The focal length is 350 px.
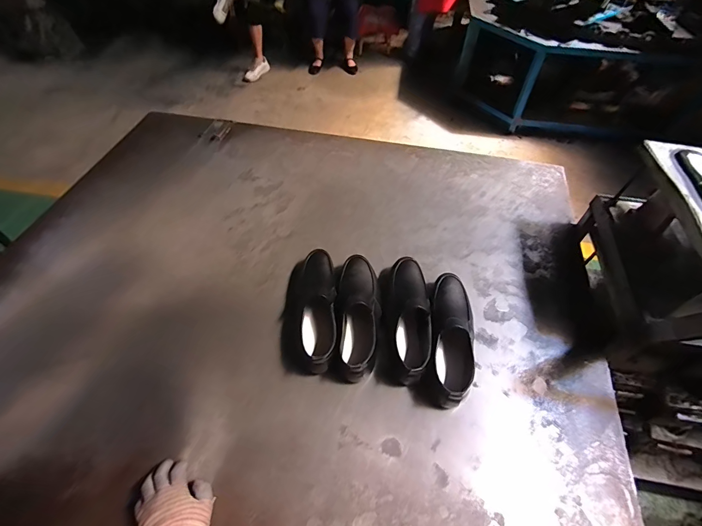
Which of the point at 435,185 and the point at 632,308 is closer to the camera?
the point at 632,308

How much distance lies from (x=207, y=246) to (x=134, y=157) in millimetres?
510

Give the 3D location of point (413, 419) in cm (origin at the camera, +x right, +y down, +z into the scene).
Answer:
(12.0, 29.9, 67.6)

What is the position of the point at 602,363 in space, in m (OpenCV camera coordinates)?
(0.539, 0.216, 0.756)

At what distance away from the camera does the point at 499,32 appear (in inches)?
83.26

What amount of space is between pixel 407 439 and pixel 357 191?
2.178 ft

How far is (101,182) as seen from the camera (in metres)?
1.074

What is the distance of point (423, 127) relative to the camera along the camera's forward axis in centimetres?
248.3

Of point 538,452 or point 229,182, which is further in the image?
point 229,182

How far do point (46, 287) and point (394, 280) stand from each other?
0.817 metres

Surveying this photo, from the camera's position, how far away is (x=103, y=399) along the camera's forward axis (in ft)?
2.304

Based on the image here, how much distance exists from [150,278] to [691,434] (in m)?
1.634

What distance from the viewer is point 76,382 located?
721 mm

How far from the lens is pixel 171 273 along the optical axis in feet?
2.834

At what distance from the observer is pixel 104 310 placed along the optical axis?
813 millimetres

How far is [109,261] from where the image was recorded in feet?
2.909

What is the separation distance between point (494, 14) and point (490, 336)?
2.368 m

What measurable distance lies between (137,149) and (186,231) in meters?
0.463

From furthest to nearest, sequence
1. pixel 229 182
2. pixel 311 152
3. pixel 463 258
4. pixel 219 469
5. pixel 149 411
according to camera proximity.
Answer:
pixel 311 152 > pixel 229 182 > pixel 463 258 > pixel 149 411 > pixel 219 469

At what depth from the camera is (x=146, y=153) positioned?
3.812 ft

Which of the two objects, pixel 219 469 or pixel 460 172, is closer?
pixel 219 469

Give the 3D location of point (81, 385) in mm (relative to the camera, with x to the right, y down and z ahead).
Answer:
(-548, 249, 718)

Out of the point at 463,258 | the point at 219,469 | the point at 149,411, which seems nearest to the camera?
the point at 219,469
